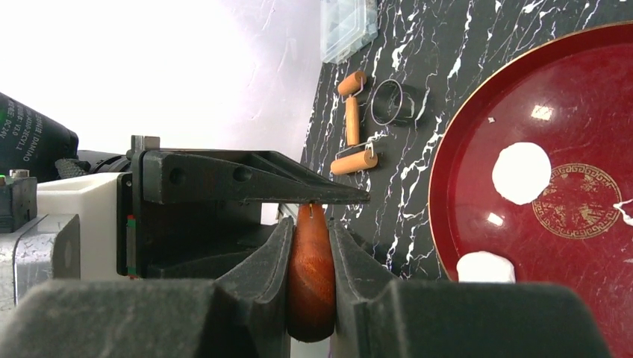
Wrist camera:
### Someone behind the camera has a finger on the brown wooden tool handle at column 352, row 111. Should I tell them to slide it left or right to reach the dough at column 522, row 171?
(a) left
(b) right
(b) right

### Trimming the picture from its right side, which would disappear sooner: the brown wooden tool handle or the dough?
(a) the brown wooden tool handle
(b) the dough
(b) the dough

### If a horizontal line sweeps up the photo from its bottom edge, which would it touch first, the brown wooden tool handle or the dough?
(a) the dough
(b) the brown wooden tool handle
(a) the dough

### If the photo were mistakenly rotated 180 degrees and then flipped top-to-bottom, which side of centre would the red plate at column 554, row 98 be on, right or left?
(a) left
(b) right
(a) left

